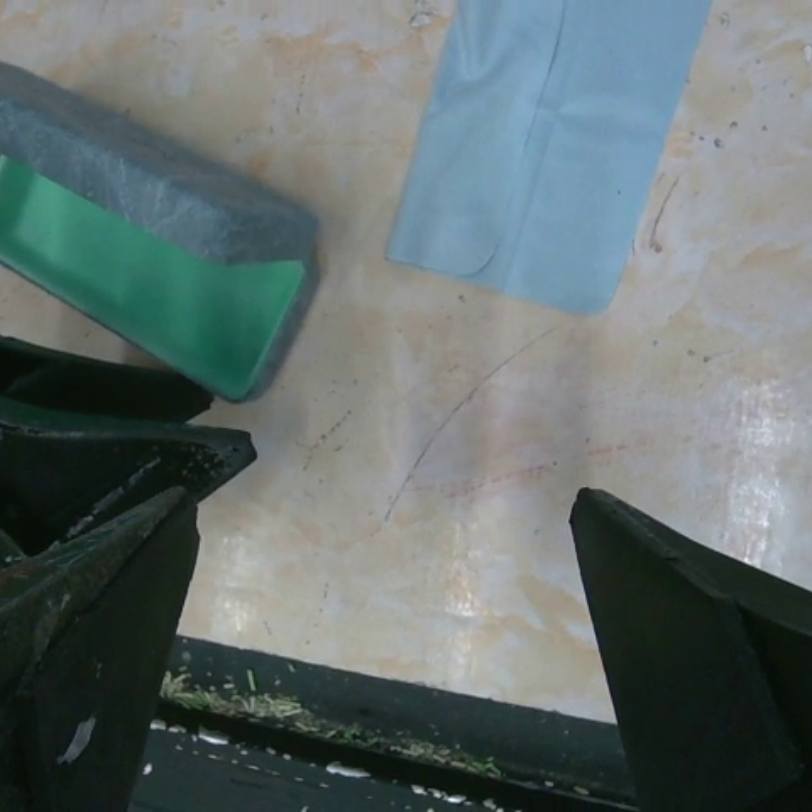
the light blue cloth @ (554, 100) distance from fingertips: 18 cm
